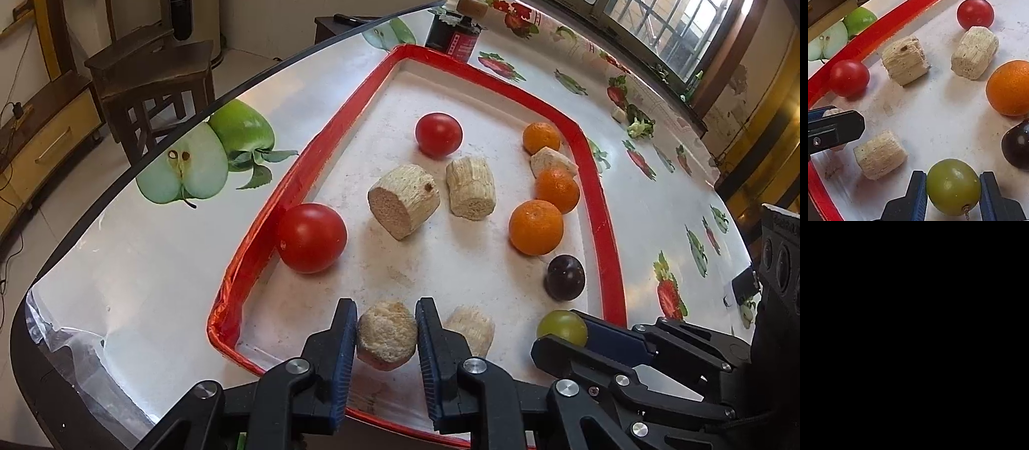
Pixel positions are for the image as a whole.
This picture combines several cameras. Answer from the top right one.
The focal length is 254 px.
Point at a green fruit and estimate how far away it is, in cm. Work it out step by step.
Pixel: (953, 186)
Opposite edges: (948, 215), (958, 159)
Size in pixels = sqrt((958 - 948)^2 + (215 - 159)^2) = 57 px
True size: about 2.6 cm
Depth = focal length * true size / size in pixels = 254 * 2.6 / 57 = 11.6 cm
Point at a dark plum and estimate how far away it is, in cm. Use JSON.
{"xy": [1027, 144], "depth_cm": 12.5}
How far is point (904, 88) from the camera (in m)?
0.196
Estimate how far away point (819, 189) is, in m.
0.136
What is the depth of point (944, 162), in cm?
11.5
